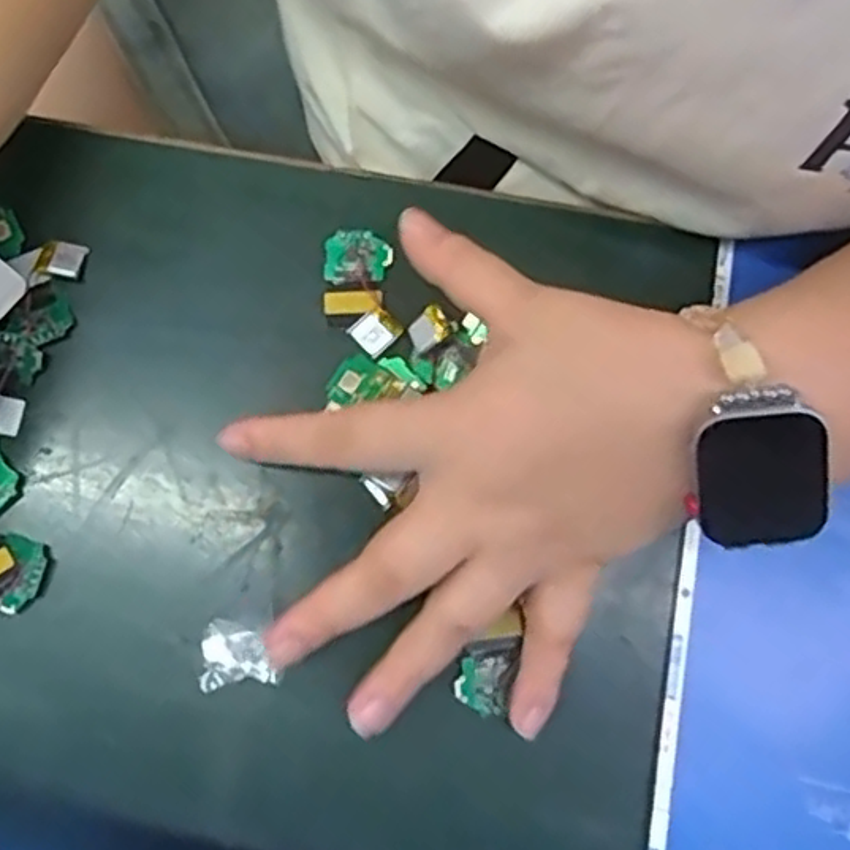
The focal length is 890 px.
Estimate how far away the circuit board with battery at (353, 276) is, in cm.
34.4
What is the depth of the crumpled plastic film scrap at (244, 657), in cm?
31.1
